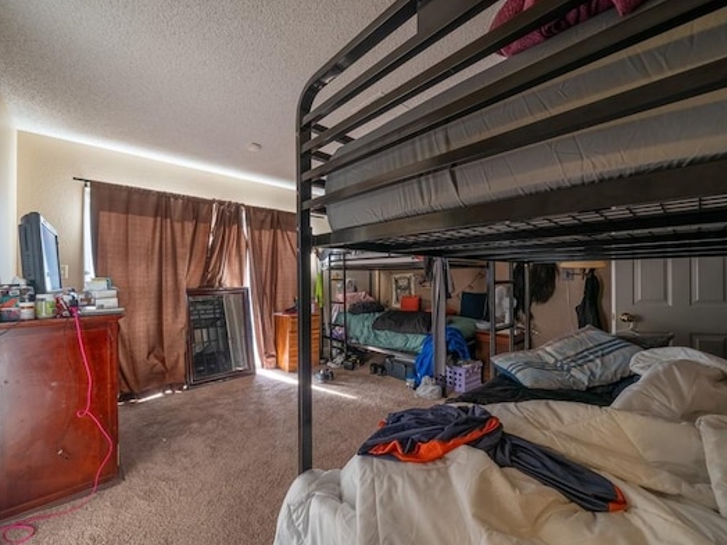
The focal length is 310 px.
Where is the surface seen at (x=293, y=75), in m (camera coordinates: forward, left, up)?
(2.00, 0.46, 1.28)

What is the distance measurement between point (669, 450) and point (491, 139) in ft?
3.03

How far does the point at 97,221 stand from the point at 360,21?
9.64 ft

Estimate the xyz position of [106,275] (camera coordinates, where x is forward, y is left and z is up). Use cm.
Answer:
(286, 250, -3)

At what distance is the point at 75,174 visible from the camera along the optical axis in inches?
111

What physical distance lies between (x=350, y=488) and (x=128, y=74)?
258 cm

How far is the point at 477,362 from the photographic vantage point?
316cm

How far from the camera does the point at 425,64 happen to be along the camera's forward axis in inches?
77.6

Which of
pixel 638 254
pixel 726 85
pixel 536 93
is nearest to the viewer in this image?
pixel 726 85

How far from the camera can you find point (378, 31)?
2.84 ft

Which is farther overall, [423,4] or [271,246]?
[271,246]

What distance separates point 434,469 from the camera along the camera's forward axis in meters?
0.77

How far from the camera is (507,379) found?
1.84m

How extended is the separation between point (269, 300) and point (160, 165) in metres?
1.99

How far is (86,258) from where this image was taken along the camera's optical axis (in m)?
2.87

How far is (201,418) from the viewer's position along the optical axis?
8.38 ft

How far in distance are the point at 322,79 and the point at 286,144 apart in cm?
206

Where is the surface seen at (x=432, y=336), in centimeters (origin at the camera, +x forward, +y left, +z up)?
(325, -71, -68)

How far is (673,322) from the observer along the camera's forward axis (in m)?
2.21

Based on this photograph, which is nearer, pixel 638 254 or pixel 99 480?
pixel 99 480

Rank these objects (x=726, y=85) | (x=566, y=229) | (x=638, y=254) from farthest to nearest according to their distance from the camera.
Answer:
(x=638, y=254) > (x=566, y=229) > (x=726, y=85)

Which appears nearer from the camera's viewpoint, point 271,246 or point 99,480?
point 99,480

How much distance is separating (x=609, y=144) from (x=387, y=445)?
2.88ft
